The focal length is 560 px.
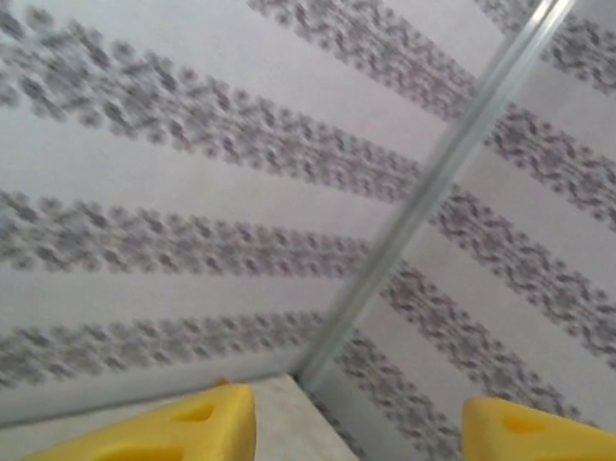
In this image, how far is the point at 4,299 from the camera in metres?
0.474

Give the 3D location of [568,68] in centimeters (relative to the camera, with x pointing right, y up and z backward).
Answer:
(33.5, 20.8, -68.2)

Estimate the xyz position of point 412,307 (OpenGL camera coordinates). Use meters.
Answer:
(0.152, -0.111, -0.798)

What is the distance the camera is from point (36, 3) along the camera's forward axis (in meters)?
0.353

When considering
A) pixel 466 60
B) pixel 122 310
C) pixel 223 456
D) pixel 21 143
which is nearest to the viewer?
pixel 223 456

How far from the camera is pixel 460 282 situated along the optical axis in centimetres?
75.6

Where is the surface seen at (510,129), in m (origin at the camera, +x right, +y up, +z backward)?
(0.272, 0.136, -0.724)

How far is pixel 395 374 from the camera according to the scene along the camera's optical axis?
809 millimetres

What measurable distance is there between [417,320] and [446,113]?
294mm

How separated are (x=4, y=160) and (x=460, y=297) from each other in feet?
1.858

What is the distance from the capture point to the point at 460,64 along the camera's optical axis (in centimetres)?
67.9

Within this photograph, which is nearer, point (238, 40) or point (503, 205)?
point (238, 40)

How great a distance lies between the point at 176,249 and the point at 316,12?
265 mm

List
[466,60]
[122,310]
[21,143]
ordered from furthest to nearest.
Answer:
[466,60]
[122,310]
[21,143]

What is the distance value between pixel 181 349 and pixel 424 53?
44.6 cm

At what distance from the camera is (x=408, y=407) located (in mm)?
793

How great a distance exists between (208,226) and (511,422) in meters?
0.515

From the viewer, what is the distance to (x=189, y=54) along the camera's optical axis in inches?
17.36

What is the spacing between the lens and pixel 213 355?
0.727 metres

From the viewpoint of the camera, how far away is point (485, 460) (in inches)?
3.05

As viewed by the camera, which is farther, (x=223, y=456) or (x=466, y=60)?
(x=466, y=60)

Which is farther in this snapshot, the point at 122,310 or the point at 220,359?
the point at 220,359

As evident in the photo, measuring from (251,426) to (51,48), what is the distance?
1.180 ft
